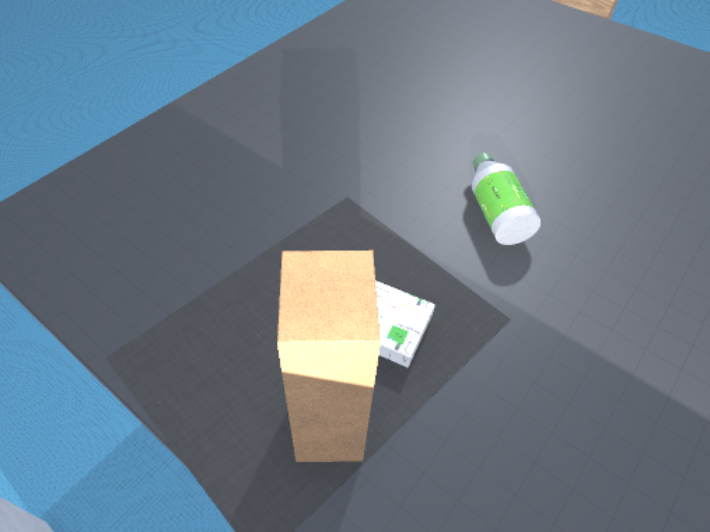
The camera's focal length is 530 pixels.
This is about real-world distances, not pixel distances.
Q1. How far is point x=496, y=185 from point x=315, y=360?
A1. 45.1 cm

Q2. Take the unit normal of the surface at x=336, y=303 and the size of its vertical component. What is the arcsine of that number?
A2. 90°

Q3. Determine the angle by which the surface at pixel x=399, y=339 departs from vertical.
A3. 90°

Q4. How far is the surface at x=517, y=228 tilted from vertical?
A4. 0°

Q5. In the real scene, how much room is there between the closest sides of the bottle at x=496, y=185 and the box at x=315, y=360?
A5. 28.0 cm

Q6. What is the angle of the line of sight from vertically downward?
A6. 38°

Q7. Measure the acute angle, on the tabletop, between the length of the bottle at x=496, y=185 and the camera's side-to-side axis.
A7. 79°

